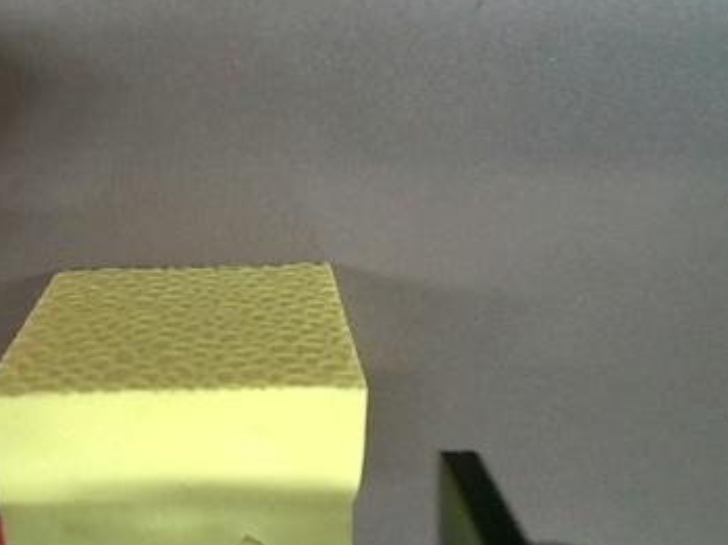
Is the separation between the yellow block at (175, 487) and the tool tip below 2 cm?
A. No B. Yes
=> A
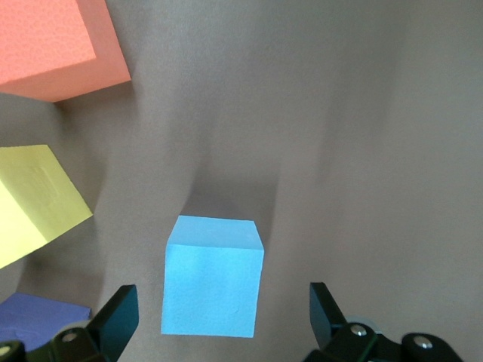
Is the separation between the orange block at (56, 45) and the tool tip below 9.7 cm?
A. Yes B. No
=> B
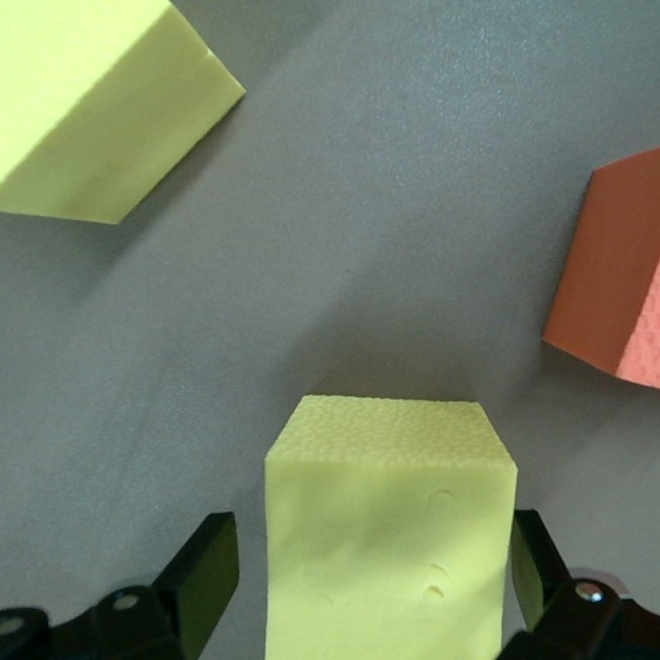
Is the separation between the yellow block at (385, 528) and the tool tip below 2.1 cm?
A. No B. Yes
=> A
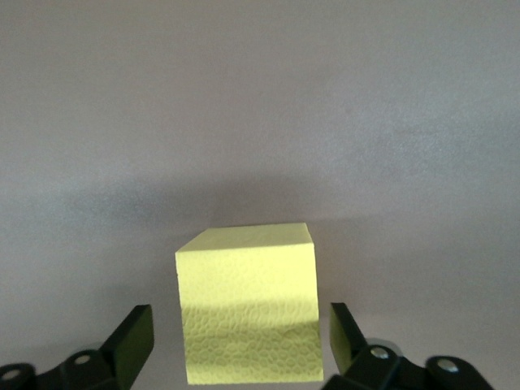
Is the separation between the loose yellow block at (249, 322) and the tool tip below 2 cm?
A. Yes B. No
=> B
